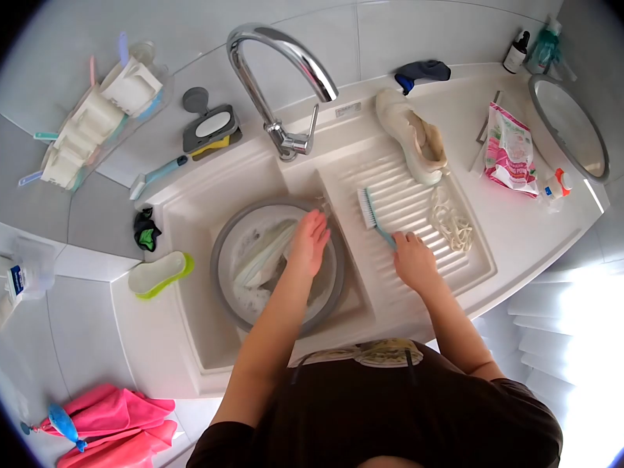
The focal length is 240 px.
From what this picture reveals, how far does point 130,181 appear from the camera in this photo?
21.58 inches

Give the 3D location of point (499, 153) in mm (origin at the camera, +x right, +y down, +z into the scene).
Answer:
(427, -189, 403)

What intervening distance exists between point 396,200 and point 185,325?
606 mm

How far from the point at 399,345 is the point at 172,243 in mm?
608

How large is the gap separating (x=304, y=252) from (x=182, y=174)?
0.43 m

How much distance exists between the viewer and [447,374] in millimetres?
204

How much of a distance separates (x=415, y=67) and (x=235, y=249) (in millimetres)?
737

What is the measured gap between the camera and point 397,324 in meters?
0.44

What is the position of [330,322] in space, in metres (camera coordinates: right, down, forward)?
(0.046, 0.221, 0.571)

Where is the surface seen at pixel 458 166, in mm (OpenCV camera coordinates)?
(348, -165, 481)

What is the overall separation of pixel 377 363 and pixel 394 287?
0.25 metres

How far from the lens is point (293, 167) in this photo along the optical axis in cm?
58.0

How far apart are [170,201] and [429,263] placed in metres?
0.69

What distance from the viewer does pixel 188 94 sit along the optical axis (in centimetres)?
38.2

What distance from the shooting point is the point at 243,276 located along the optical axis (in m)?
0.67

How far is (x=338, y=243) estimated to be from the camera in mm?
574

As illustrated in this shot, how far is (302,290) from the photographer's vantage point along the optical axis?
412 mm

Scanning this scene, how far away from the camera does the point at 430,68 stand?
47.2 cm
